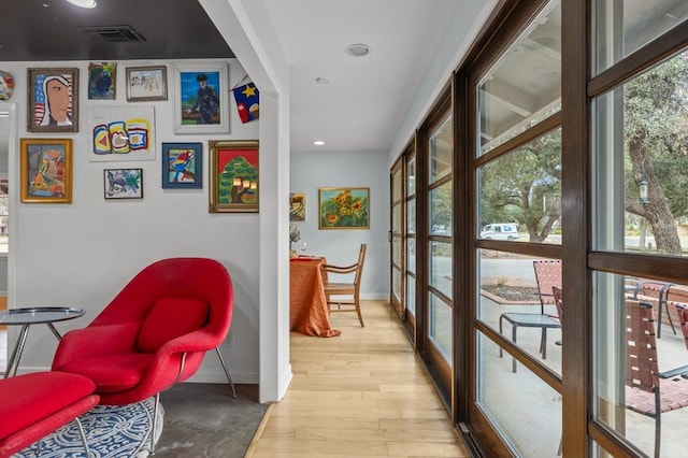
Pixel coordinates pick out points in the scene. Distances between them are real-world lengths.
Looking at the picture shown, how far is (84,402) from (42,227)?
1.84 meters

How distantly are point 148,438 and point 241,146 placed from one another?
187 cm

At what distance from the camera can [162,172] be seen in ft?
9.40

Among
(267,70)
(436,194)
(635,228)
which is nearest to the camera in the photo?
(635,228)

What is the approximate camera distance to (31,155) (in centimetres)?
291

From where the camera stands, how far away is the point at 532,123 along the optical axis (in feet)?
4.90

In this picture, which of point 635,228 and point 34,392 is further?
point 34,392

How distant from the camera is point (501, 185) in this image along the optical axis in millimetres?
1806

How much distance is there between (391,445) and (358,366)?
3.92ft

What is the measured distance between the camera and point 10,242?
2869 mm

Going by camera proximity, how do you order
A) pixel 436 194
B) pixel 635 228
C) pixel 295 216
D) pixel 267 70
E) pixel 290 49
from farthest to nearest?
pixel 295 216, pixel 436 194, pixel 290 49, pixel 267 70, pixel 635 228

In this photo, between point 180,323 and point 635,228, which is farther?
point 180,323

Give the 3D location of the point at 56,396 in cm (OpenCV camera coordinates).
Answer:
(-115, 67, 158)

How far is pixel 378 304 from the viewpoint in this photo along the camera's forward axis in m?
5.78

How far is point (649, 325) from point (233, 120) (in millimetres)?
2648

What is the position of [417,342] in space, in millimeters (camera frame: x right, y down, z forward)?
(671, 1034, 3600)

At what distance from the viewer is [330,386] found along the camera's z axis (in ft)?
9.14

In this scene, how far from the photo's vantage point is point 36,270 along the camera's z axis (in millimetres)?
2906

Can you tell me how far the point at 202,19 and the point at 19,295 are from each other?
2.39 meters

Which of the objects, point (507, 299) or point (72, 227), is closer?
point (507, 299)

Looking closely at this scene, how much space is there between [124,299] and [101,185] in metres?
0.93

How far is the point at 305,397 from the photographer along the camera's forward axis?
2.60 metres

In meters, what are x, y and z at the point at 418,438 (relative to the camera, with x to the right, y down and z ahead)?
(0.40, 1.11, 2.09)
